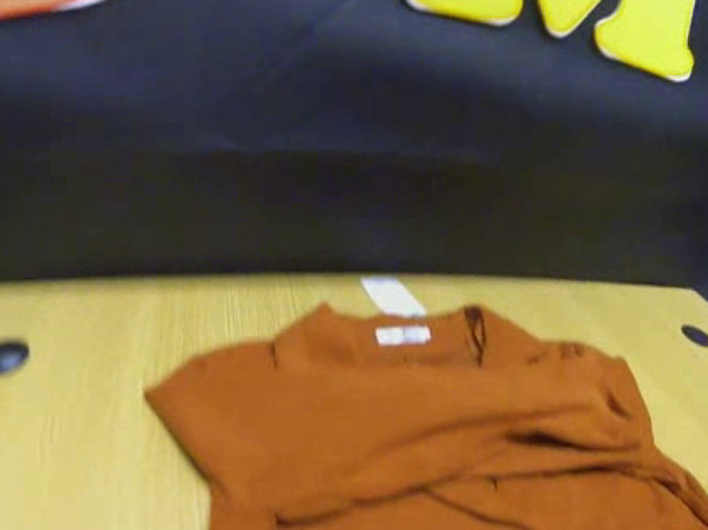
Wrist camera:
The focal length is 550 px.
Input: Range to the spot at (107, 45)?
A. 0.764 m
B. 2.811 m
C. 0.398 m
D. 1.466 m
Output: C
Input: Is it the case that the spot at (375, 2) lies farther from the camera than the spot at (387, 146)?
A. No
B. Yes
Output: A
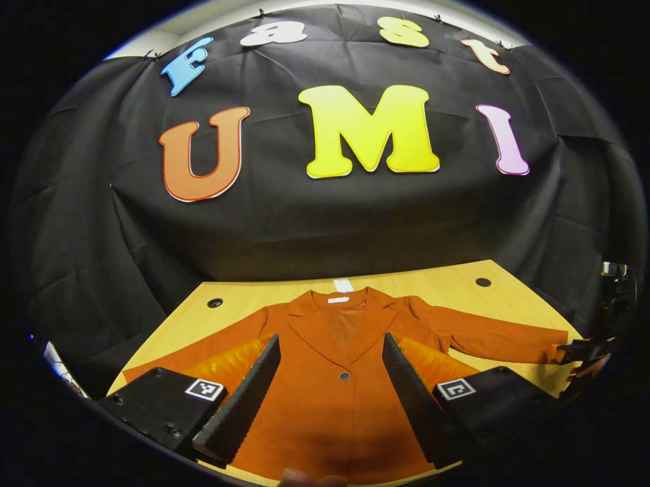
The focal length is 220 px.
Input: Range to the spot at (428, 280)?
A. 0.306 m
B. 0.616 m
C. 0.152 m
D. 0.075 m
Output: B
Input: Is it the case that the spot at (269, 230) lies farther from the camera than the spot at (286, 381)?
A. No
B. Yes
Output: B
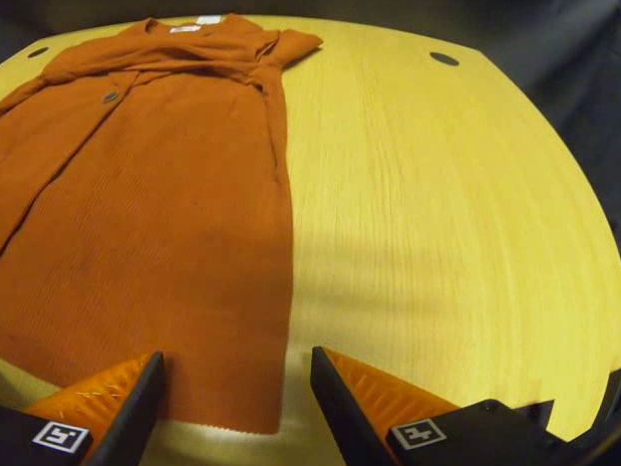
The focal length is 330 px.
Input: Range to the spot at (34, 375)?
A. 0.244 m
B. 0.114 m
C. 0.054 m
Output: B
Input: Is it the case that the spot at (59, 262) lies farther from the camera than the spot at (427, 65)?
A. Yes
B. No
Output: B
